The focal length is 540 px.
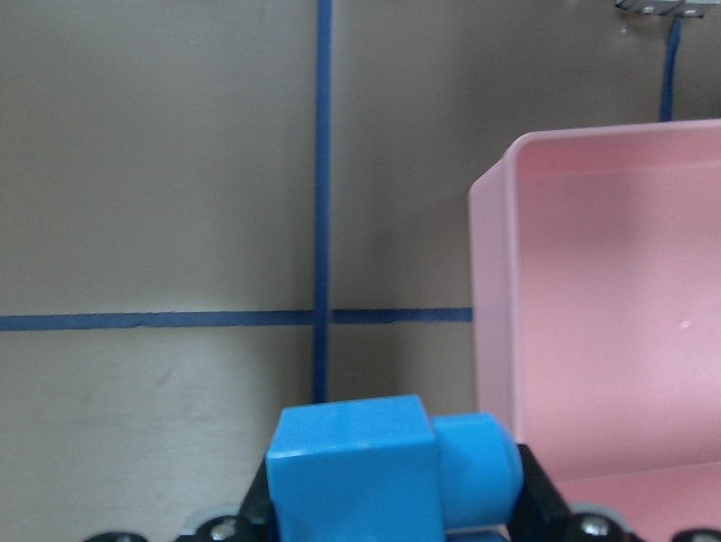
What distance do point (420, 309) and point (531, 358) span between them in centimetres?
8.9

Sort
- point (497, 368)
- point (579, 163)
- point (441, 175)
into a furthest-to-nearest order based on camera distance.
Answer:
point (441, 175) → point (579, 163) → point (497, 368)

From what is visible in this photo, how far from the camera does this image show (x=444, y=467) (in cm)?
12.2

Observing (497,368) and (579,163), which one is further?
(579,163)

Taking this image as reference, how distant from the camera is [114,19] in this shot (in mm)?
365

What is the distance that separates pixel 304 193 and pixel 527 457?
0.278 metres

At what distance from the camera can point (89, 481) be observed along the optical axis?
371mm

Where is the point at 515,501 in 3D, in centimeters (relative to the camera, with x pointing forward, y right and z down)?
(12.4, 3.6, 5.3)

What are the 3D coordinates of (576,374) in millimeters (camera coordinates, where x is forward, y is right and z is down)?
(393, 158, 75)

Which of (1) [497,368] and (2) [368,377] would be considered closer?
(1) [497,368]

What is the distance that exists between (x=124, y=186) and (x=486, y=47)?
0.890 ft

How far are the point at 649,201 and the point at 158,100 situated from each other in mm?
357

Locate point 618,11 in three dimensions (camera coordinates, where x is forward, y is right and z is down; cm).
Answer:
(39.0, 18.7, -18.9)

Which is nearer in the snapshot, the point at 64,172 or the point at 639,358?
the point at 64,172

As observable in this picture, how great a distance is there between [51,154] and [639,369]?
17.43 inches

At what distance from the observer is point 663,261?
1.295ft

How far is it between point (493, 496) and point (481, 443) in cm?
1.1

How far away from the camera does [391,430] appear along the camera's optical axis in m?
0.121

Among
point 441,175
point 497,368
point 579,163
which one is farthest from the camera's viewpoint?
point 441,175

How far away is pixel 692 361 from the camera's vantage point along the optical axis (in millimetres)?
399

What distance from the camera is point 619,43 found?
0.391 metres

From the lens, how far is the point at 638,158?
356 mm

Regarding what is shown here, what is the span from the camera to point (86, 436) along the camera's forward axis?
0.370 metres
